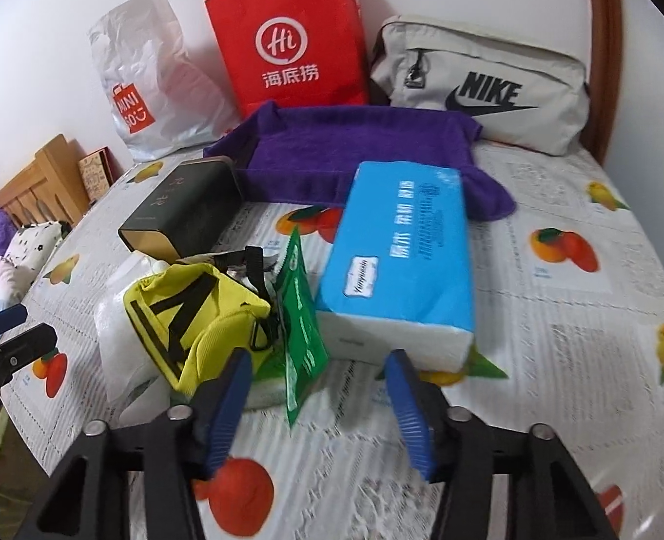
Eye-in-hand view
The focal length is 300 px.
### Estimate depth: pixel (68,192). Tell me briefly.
About 69 centimetres.

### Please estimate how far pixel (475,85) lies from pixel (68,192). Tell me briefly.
approx 113 centimetres

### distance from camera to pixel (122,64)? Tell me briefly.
I'd say 32 centimetres.

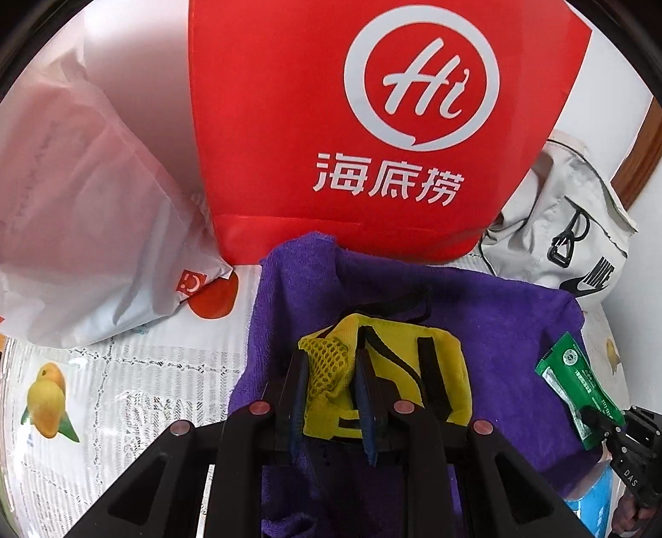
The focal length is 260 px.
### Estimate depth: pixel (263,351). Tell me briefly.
About 13 centimetres.

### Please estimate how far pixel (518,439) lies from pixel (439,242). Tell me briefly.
approx 19 centimetres

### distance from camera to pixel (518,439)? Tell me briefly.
I'd say 14 centimetres.

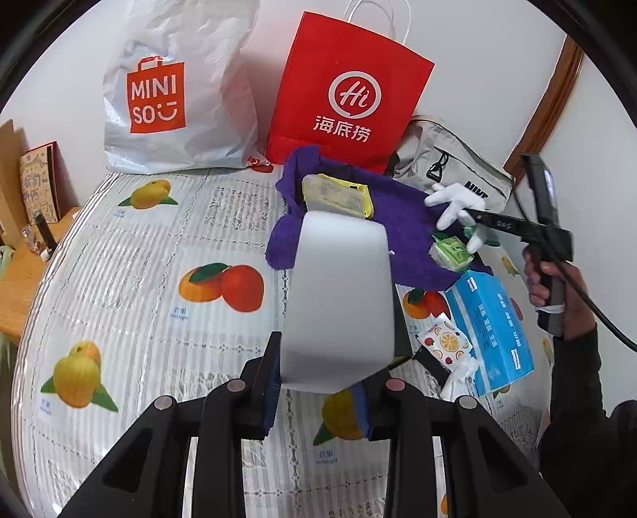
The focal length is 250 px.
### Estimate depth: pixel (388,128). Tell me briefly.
About 35 centimetres.

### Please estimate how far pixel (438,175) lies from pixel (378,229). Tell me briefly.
approx 43 centimetres

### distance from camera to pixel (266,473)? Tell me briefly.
I'd say 14 centimetres.

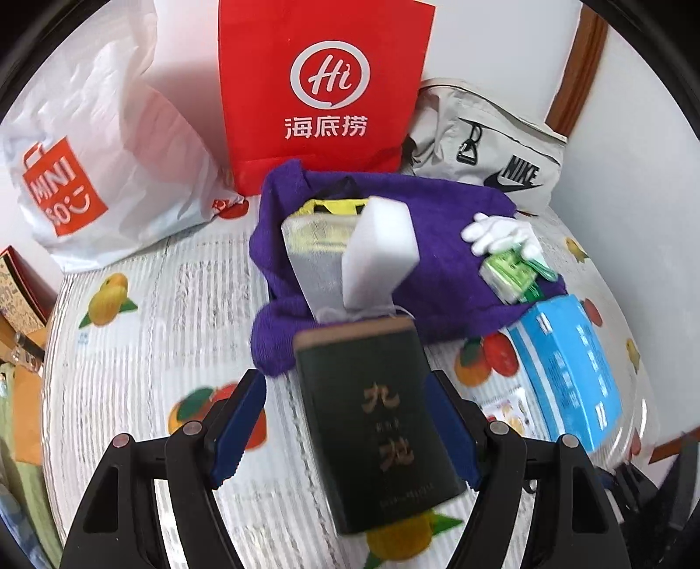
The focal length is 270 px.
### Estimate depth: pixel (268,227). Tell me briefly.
About 23 centimetres.

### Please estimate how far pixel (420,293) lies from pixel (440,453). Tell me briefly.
approx 16 centimetres

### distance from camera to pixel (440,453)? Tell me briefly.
I'd say 12 centimetres.

